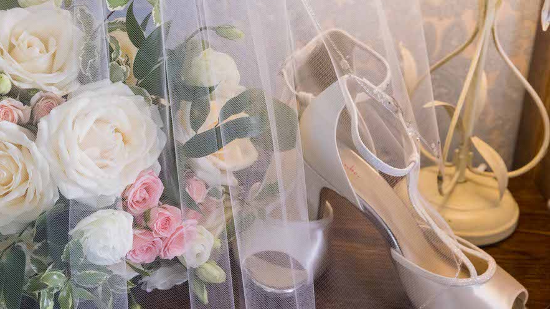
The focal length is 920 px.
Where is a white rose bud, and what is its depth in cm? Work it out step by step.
Location: (105, 236)
Edge pixels: (82, 244), (131, 226)
Apparent span = sqrt((131 - 82)^2 + (244 - 226)^2) = 52 px
Real span: about 3.3 cm
Depth = focal length * real span / apparent span = 920 * 3.3 / 52 = 58.4 cm
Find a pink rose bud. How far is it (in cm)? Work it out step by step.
Location: (143, 192)
Edge pixels: (129, 212), (156, 175)
Apparent span = sqrt((156 - 129)^2 + (212 - 175)^2) = 46 px
Real span: about 3.1 cm
Depth = focal length * real span / apparent span = 920 * 3.1 / 46 = 62.0 cm
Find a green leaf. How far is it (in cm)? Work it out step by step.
Location: (221, 136)
Edge pixels: (182, 151), (260, 121)
Apparent span = sqrt((260 - 182)^2 + (151 - 121)^2) = 84 px
Real span: about 5.5 cm
Depth = focal length * real span / apparent span = 920 * 5.5 / 84 = 60.2 cm
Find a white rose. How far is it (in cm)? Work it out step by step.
Location: (101, 141)
Edge pixels: (52, 174), (151, 106)
Apparent span = sqrt((151 - 52)^2 + (174 - 106)^2) = 120 px
Real span: about 7.6 cm
Depth = focal length * real span / apparent span = 920 * 7.6 / 120 = 58.3 cm
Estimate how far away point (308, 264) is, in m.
0.655
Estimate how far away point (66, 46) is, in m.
0.592
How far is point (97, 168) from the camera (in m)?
0.581
